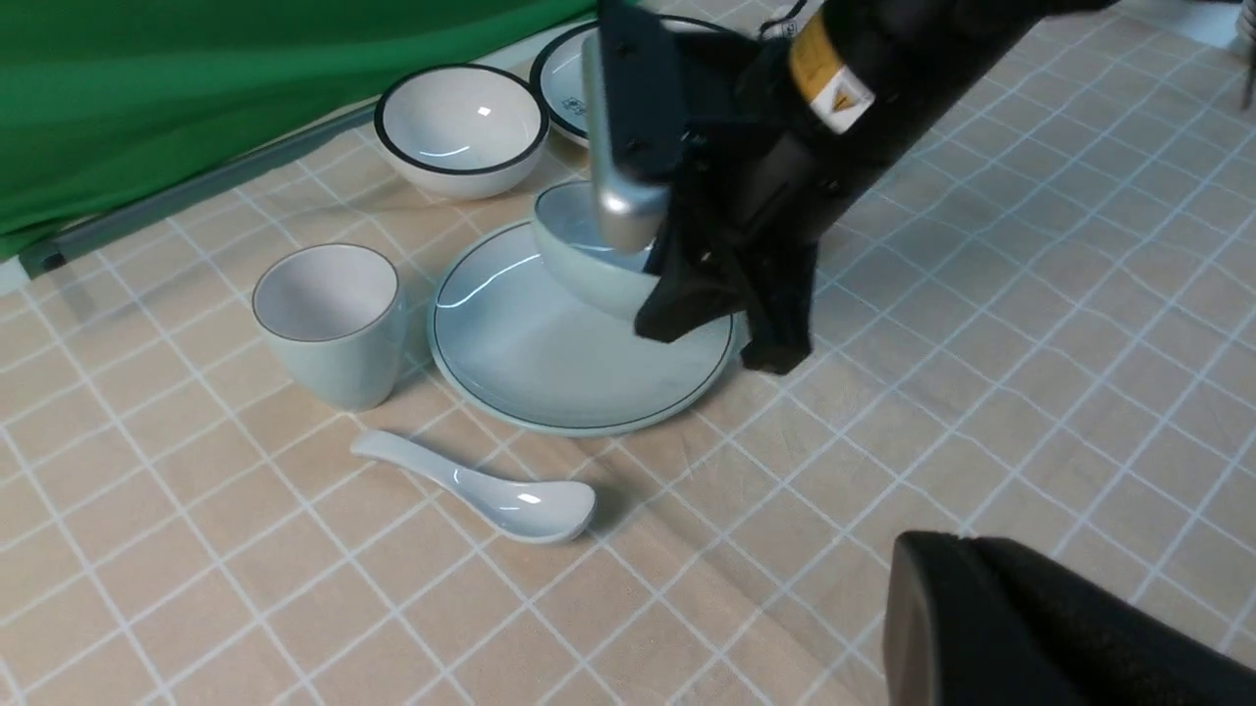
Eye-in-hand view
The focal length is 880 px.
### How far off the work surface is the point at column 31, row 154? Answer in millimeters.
52 mm.

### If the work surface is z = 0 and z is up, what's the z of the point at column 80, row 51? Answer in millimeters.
98 mm.

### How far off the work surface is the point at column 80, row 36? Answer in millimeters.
106 mm.

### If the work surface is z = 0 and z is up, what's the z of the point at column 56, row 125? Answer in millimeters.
64 mm.

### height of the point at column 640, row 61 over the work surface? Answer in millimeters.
245 mm.

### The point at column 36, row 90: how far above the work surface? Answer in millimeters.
86 mm.

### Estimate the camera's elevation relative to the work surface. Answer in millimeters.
395 mm.

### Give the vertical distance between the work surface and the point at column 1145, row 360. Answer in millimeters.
0 mm.

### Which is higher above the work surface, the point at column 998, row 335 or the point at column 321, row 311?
The point at column 321, row 311.

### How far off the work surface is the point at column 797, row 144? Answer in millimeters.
223 mm.

